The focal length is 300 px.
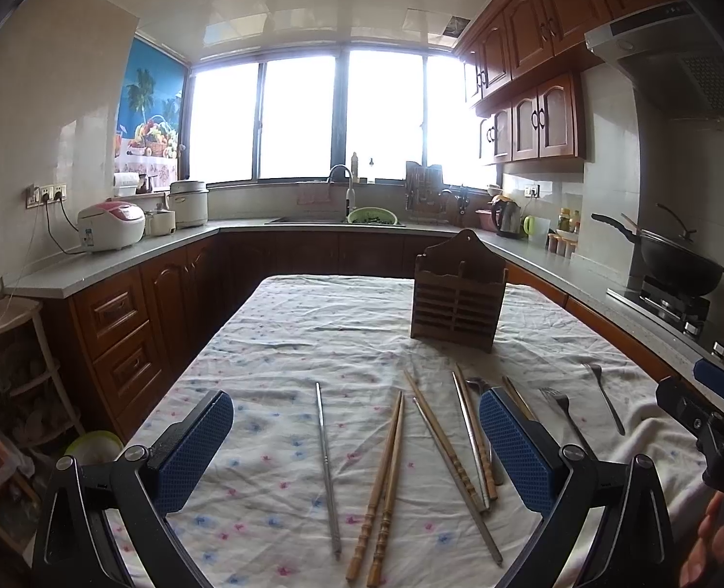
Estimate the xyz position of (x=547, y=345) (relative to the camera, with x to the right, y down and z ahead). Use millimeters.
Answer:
(345, 92, 473)

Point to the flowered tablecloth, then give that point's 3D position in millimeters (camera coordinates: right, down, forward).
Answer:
[282,354], at (-117, 89, 423)

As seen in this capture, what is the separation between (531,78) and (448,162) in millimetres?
1169

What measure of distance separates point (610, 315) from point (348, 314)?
62.7 cm

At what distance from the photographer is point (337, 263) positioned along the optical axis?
5.403 ft

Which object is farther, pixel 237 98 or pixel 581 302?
pixel 237 98

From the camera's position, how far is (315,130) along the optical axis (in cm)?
209.8

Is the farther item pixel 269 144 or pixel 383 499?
pixel 269 144

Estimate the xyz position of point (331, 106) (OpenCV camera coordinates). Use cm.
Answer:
(-23.1, -148.9, 203.1)

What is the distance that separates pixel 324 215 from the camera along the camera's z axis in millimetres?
2082

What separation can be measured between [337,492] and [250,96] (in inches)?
105.37

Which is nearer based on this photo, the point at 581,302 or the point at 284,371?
the point at 284,371

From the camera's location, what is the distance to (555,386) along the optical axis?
1.164ft

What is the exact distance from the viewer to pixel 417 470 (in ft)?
0.784

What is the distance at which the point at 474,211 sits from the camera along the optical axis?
1.989 meters

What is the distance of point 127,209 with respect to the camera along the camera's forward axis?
38.00 inches

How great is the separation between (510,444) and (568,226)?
166.3 cm

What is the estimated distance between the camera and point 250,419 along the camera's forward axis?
28.9 centimetres
